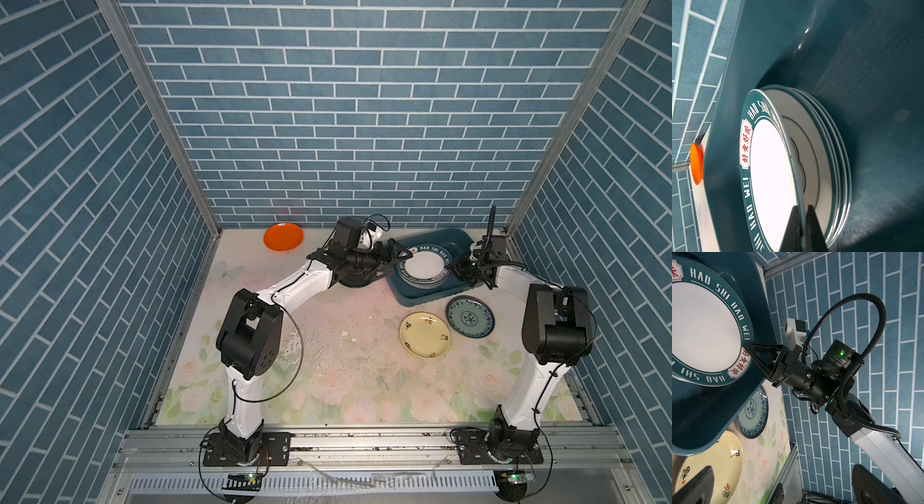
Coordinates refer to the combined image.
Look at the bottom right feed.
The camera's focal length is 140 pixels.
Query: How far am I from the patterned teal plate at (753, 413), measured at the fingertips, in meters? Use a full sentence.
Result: The Euclidean distance from the gripper fingertips to the patterned teal plate at (753, 413) is 0.333 meters.
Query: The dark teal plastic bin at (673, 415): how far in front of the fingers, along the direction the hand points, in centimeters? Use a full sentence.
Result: The remaining forward travel before the fingers are even with the dark teal plastic bin at (673, 415) is 12.5 centimeters.
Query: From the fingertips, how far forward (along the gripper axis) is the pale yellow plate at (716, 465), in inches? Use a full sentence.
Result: The along-axis distance from the fingertips to the pale yellow plate at (716, 465) works out to 5.5 inches.
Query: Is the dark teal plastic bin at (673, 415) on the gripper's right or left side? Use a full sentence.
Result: To grasp the dark teal plastic bin at (673, 415), the jaws have to slide left.
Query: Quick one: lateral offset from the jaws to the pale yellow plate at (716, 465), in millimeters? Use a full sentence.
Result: To be in line with the pale yellow plate at (716, 465), the fingertips should slide 135 millimeters to the left.
